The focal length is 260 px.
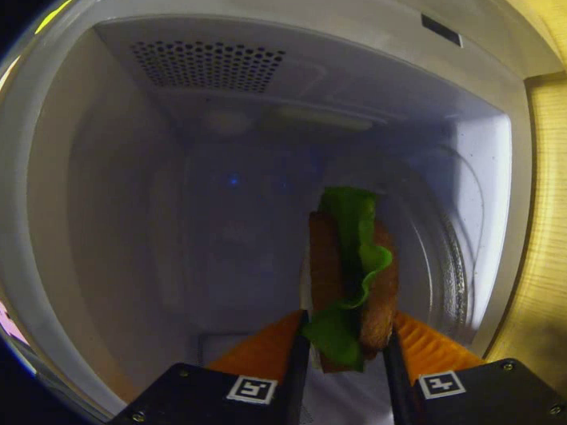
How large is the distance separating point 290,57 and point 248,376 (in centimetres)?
12.5

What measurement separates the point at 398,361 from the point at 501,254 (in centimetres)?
8.4

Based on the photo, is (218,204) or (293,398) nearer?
(293,398)

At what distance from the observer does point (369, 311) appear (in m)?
0.095

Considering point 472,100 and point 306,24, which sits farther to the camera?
point 472,100

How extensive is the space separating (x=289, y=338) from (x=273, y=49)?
0.126 meters

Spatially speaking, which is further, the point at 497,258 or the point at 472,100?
the point at 497,258

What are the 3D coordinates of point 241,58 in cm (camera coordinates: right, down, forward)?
(-1.8, -5.9, 7.3)

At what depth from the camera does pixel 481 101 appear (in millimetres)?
72

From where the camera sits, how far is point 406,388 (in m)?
0.058

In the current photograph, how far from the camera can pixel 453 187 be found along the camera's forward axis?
12.3cm

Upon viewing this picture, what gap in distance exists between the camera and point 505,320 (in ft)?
0.381

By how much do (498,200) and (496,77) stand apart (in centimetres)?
7.3

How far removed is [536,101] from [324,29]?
0.153 meters

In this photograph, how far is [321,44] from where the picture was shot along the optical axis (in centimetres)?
5.9

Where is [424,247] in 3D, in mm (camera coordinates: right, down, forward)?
(90, 27, 146)

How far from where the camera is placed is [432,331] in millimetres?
90

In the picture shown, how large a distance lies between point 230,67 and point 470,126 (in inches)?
4.73

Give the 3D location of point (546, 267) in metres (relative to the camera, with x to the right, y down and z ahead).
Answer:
(0.158, 0.042, 0.091)

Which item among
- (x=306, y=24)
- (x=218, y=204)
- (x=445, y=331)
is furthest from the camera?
(x=218, y=204)

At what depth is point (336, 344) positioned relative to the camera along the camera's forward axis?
0.096 meters

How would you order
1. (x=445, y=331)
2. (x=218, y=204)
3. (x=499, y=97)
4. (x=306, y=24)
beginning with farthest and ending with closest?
(x=218, y=204)
(x=445, y=331)
(x=499, y=97)
(x=306, y=24)

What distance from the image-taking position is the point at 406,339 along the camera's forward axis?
9.0cm
